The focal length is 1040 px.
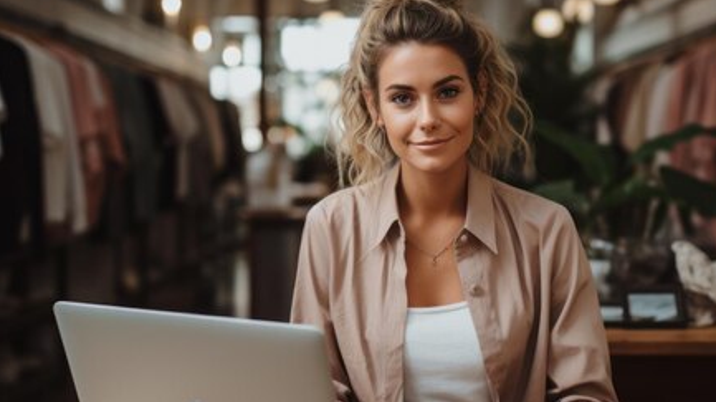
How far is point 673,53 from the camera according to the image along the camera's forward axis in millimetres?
5384

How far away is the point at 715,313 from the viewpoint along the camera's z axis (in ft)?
7.76

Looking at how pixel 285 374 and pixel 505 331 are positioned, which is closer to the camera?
pixel 285 374

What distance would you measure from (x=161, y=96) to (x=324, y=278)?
4763mm

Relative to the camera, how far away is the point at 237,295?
8.07 m

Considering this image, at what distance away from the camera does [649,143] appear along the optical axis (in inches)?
105

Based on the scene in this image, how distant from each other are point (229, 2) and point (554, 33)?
7.49 metres

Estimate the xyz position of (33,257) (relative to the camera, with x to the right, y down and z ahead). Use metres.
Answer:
(-1.31, 0.23, 4.26)

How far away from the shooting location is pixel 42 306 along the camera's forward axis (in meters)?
4.85

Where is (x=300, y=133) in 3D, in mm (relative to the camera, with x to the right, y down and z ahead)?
(-498, -584, 8994)

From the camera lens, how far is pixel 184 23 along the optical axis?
1091cm

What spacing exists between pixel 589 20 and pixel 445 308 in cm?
797

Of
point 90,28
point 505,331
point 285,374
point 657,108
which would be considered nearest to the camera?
point 285,374

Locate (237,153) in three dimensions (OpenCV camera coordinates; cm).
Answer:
(-100, -40, 869)

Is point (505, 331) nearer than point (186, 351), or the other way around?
point (186, 351)

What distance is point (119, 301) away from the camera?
6521 millimetres

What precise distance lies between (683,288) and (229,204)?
7998 millimetres

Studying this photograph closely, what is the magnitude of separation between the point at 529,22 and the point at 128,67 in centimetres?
333

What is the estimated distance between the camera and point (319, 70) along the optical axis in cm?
1540

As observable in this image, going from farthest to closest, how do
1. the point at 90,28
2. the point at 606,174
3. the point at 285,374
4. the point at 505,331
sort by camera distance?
the point at 90,28 → the point at 606,174 → the point at 505,331 → the point at 285,374

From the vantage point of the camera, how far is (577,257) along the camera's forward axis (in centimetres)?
159

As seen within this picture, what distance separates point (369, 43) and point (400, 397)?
56 cm

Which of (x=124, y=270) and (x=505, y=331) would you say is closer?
(x=505, y=331)
